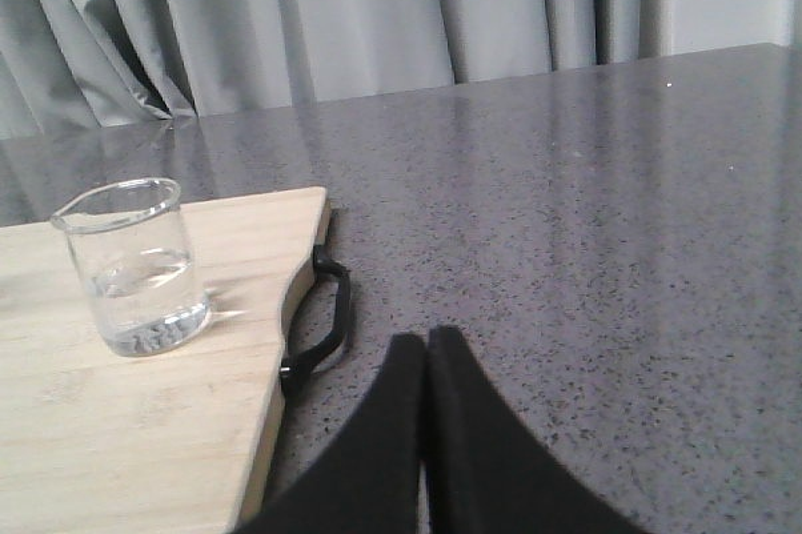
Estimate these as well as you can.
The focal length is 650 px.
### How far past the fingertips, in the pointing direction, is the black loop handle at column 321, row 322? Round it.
Estimated 0.17 metres.

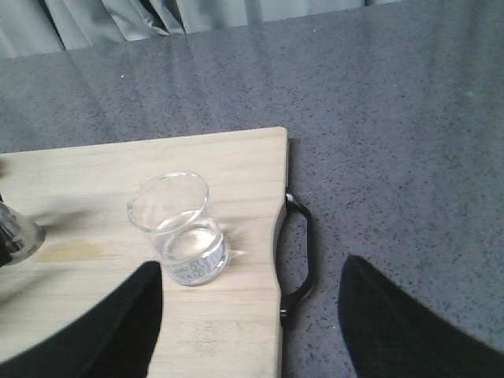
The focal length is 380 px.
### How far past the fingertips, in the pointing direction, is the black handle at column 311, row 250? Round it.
Estimated 0.13 metres.

